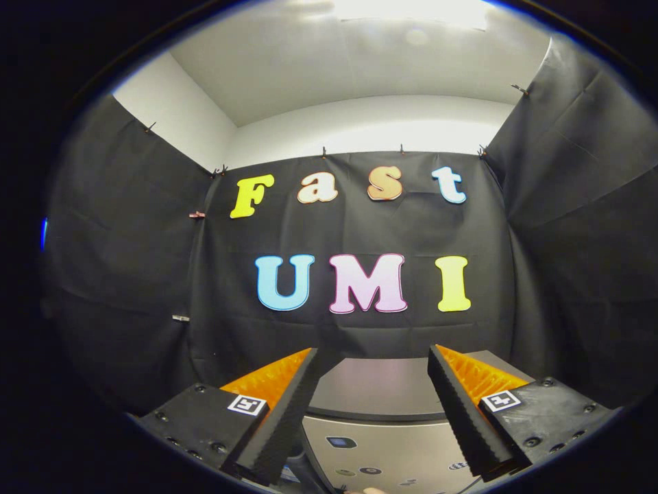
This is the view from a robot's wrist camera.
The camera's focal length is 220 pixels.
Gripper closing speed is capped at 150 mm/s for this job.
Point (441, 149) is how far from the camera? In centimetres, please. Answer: 131.5 centimetres
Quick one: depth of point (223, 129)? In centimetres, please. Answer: 214.9 centimetres
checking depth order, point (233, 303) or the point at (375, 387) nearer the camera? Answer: the point at (375, 387)
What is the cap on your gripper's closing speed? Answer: 150 mm/s
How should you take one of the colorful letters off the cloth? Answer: Grip its edge lightly and peel slowly.
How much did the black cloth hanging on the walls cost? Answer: I can't tell what the cloth cost just by looking at it.
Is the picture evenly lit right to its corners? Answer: No, the middle is bright, but the corners are dark around the curved edge of the wide-angle view.
